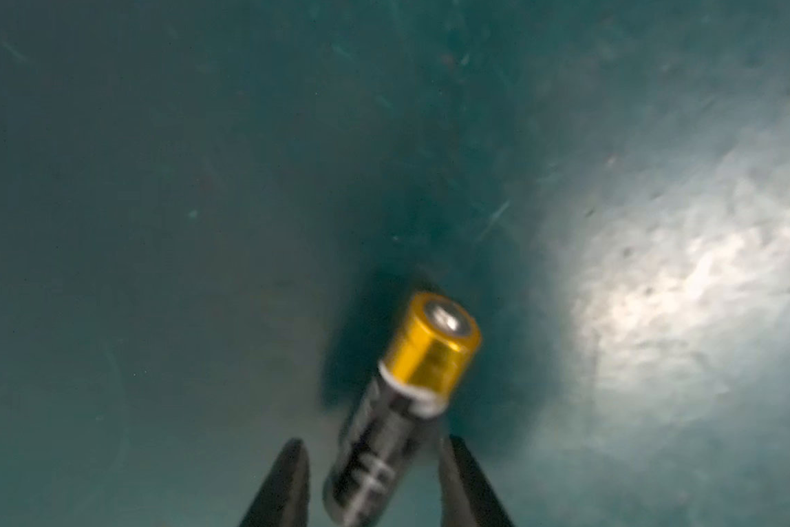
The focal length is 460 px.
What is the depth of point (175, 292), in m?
0.099
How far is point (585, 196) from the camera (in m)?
0.078
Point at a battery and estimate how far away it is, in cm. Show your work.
Pixel: (434, 342)
Edge pixels: (363, 397), (433, 431)
Apparent size = √((433 − 363)² + (431 − 397)²) = 78 px
Physical size ≈ 1.4 cm
Distance = focal length × physical size ÷ apparent size = 460 × 1.4 ÷ 78 = 8.3 cm
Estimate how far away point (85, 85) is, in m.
0.089
